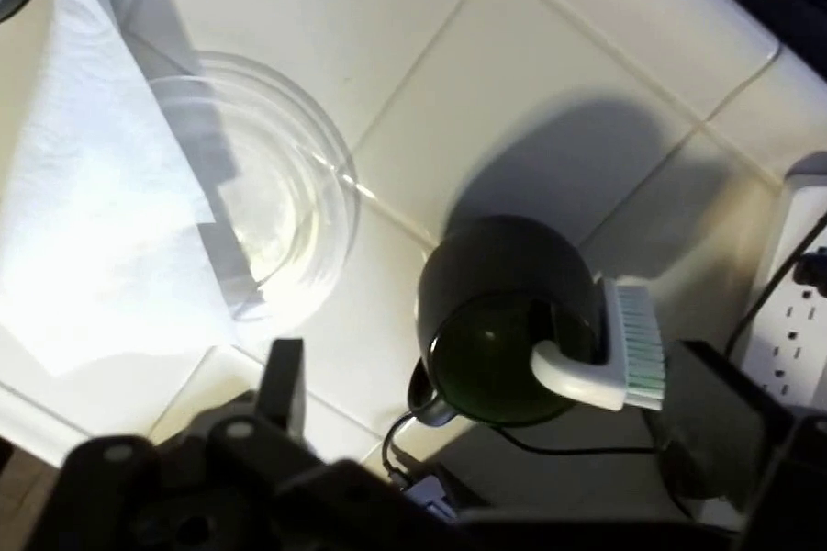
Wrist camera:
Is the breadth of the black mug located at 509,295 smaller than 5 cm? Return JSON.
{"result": false}
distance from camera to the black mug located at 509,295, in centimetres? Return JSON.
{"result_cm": 33.9}
